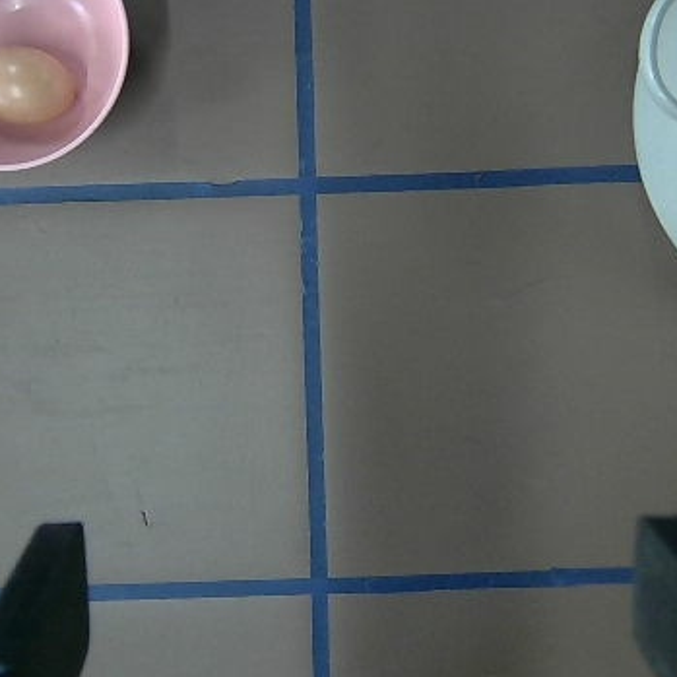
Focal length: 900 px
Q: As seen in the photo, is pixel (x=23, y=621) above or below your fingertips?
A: Below.
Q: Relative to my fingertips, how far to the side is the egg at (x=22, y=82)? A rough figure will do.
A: Left by 154 mm.
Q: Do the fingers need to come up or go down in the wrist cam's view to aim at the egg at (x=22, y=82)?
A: Up.
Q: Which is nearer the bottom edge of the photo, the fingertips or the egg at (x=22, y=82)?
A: The fingertips.
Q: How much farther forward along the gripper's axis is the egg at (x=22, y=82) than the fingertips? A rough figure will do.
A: About 337 mm.
